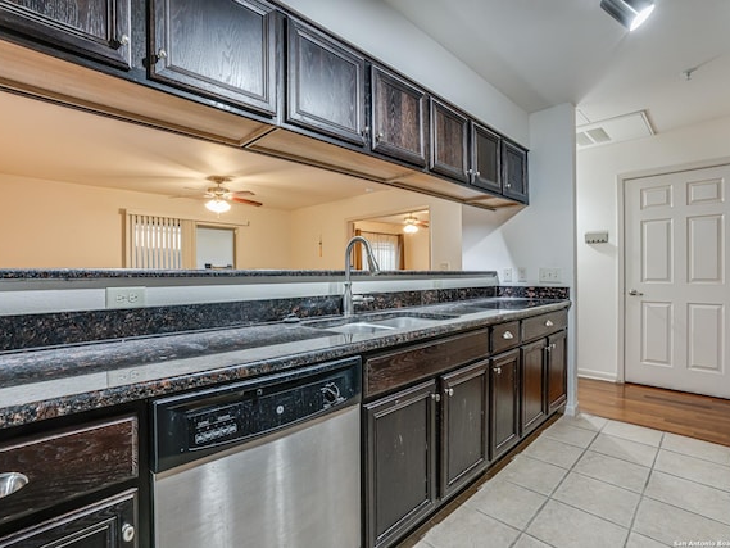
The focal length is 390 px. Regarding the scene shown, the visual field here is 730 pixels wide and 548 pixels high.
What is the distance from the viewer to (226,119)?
4.79 ft

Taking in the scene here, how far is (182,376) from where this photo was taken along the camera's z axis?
2.97 ft

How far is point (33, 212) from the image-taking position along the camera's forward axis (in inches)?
150

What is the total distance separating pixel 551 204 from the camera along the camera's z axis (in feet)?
9.97

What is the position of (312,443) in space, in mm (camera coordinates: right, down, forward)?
(-157, 508, 1160)

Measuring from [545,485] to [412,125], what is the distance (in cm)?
201

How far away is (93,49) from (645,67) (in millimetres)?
3020

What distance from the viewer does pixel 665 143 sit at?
138 inches

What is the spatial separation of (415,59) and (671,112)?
2.51 m

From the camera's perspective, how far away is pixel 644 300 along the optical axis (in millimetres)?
3640

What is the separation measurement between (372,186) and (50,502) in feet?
12.0

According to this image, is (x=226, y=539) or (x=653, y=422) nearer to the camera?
(x=226, y=539)

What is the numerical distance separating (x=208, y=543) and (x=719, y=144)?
4.49 m

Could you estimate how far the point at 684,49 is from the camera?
2.27 meters

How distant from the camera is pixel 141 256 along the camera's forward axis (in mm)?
3641

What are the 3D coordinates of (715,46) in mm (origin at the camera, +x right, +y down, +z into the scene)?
(2084, -1350, 2247)

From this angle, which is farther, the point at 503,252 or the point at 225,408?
the point at 503,252

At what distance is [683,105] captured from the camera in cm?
303

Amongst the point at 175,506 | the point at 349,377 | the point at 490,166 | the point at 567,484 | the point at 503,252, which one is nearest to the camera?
the point at 175,506

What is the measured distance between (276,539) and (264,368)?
48 cm

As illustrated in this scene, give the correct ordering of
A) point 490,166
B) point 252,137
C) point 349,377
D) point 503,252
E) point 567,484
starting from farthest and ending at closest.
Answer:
point 503,252
point 490,166
point 567,484
point 252,137
point 349,377

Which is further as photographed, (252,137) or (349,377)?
(252,137)

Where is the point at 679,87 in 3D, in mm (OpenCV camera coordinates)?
(2283, -1350, 2748)
